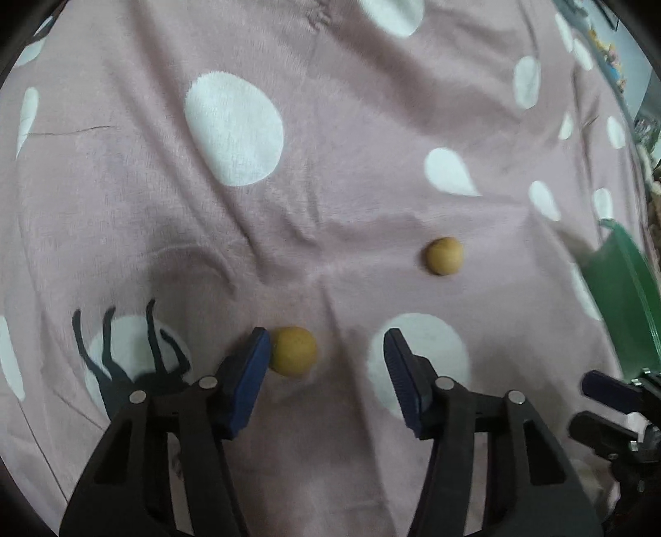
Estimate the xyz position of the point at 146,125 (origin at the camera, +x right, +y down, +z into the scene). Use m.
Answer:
(-0.101, -0.079, 0.094)

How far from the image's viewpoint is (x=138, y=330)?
9.8 centimetres

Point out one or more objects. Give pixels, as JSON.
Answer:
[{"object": "green bowl", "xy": [620, 298]}]

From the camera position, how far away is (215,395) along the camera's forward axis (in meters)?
0.07

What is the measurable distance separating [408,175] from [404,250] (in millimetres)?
64

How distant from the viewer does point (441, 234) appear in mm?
174

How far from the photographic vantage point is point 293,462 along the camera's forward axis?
0.334ft

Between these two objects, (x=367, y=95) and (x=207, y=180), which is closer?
(x=207, y=180)

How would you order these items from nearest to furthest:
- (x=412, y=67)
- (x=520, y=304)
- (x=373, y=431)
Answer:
(x=373, y=431)
(x=412, y=67)
(x=520, y=304)

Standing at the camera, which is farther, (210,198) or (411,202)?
(411,202)

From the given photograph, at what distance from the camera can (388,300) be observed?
0.16m

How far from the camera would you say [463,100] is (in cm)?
17.3

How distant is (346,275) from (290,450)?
0.11 m

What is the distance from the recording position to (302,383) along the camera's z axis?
12.8cm

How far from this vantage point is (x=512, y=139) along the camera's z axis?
221mm

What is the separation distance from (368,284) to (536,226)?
18.2 centimetres

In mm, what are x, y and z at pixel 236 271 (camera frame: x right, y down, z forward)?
(-50, 1, 128)

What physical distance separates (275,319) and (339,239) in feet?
0.21
